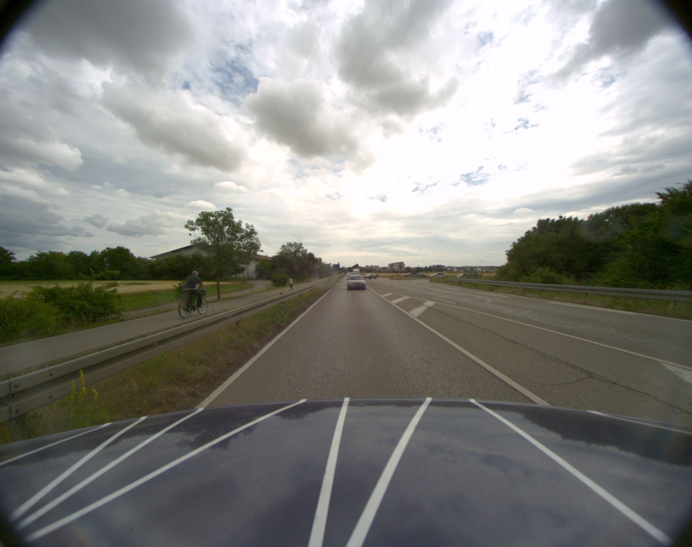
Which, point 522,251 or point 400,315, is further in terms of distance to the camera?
point 522,251

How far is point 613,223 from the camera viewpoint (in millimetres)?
27131

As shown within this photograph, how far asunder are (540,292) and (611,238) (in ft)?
55.6

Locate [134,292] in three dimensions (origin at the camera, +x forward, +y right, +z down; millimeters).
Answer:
(24491, -21488, 1590)

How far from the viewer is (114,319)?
9852 mm

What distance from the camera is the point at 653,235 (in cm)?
1270

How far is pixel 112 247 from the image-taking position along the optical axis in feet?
178

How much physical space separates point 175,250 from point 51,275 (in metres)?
23.2

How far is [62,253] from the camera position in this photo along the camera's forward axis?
61814 mm

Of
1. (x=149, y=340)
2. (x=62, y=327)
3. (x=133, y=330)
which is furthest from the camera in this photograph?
(x=62, y=327)

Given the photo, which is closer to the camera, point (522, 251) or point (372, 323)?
point (372, 323)

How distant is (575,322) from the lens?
7.31 m

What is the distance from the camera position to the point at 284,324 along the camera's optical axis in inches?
291

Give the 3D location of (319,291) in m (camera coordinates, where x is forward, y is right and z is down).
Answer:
(19.68, -2.25, 1.21)

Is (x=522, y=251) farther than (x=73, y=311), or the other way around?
(x=522, y=251)

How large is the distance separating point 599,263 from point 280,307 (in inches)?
1153

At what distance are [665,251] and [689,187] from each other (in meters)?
3.63

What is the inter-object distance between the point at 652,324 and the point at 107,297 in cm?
1823

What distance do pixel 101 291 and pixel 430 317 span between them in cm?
1267

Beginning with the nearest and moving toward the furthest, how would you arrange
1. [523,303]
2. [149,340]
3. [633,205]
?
[149,340] → [523,303] → [633,205]

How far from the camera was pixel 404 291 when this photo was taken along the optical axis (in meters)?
20.1

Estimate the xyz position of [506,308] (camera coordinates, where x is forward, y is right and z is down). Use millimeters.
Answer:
(10124, 6645, 1363)

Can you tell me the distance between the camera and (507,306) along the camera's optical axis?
35.8ft
